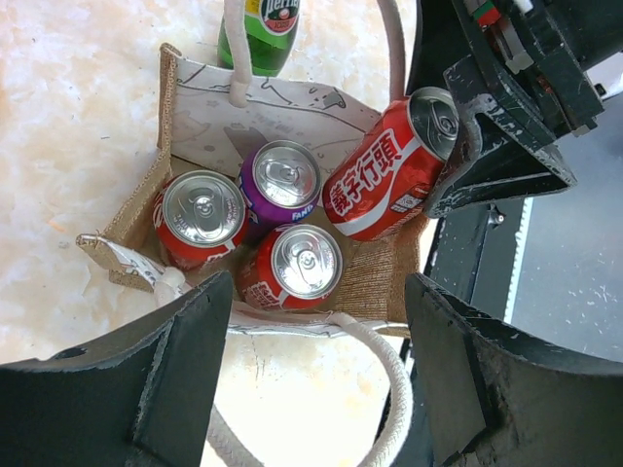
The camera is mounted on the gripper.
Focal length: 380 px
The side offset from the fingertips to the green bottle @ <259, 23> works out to 5.1 cm to the left.
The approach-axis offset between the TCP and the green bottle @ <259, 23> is 25.7 cm.
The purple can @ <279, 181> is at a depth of 27.9 cm.
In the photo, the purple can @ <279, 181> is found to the left of the gripper.
